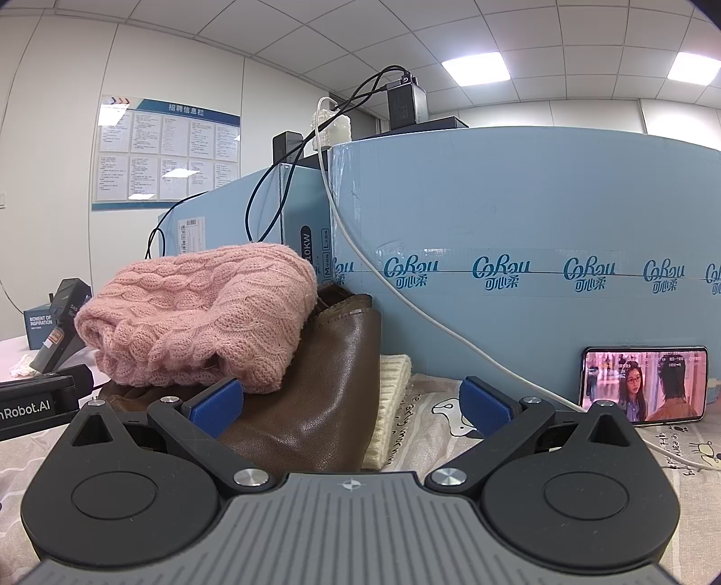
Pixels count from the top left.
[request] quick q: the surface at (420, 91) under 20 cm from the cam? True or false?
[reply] False
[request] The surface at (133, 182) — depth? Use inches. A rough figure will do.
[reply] The surface at (133, 182) sits about 68 in away.
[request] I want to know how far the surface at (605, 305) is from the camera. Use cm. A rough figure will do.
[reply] Somewhere near 24 cm.
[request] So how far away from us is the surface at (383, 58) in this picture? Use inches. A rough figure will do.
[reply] 98 in from the camera.
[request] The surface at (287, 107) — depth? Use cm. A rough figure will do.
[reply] 273 cm.
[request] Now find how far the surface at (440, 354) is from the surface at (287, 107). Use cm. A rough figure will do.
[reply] Estimated: 311 cm.
